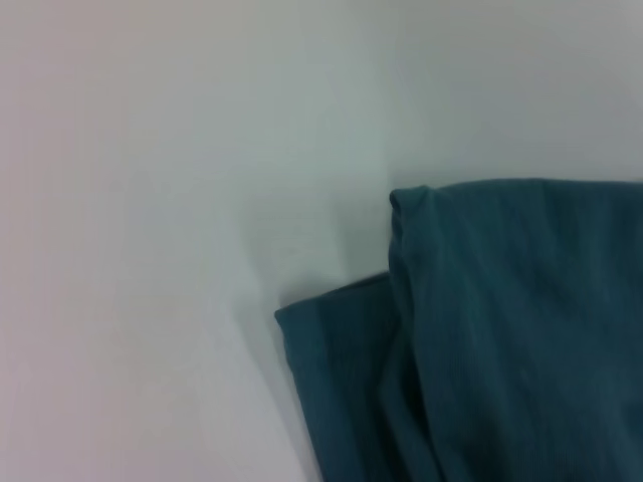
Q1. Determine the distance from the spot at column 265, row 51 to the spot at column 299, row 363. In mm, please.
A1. 126

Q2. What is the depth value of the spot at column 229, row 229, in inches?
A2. 8.6

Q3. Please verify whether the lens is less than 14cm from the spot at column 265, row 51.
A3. No

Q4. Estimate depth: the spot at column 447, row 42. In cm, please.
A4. 26.3

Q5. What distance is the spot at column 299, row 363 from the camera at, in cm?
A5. 20.1

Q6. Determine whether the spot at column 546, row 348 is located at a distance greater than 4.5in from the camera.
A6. Yes

